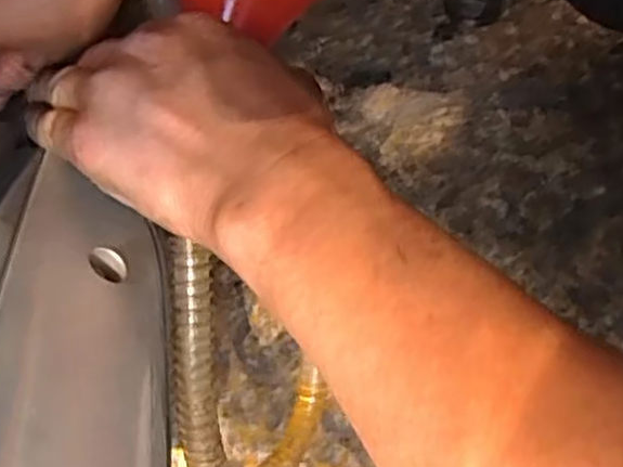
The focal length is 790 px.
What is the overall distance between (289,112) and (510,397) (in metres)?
0.13

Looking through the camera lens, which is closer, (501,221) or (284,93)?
(284,93)

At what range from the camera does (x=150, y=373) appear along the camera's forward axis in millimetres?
293

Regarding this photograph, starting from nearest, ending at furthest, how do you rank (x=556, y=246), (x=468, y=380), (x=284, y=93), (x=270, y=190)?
(x=468, y=380), (x=270, y=190), (x=284, y=93), (x=556, y=246)

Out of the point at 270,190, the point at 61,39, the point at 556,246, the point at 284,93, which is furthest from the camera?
the point at 556,246

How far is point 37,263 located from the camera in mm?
288

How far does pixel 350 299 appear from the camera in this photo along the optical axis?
238mm

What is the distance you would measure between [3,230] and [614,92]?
1.868ft

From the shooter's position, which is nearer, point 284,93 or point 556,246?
point 284,93

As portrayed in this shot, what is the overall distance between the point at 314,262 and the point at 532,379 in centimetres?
7.5

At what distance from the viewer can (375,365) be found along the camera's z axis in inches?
9.01

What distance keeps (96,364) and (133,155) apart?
0.07 m

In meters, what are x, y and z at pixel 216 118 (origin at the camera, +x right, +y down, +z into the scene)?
(-0.034, -0.042, 0.284)

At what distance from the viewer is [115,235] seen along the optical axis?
0.32 meters

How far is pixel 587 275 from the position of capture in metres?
0.61

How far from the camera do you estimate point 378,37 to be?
73.1 centimetres

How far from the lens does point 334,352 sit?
0.780ft

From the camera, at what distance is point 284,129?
280 mm

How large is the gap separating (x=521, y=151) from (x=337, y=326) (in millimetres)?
476

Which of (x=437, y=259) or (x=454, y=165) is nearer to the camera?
(x=437, y=259)

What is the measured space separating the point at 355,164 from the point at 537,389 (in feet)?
0.33

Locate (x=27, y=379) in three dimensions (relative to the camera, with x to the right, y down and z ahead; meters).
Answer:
(-0.089, 0.046, 0.256)

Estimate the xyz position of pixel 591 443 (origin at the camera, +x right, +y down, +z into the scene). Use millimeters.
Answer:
(70, 52, 196)
